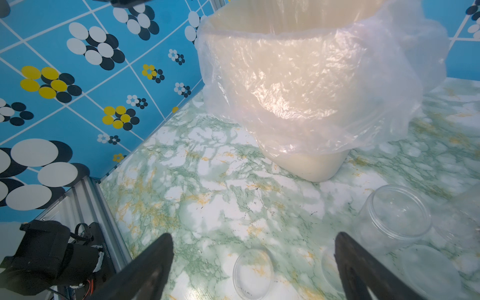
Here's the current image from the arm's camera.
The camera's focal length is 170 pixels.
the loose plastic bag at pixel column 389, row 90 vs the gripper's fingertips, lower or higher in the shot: higher
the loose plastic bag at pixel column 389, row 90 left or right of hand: right
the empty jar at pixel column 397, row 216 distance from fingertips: 0.183 meters
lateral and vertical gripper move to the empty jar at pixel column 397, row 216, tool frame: 0.159 meters right, 0.056 meters down
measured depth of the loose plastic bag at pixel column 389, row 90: 0.125 meters
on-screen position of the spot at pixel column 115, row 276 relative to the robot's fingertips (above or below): below
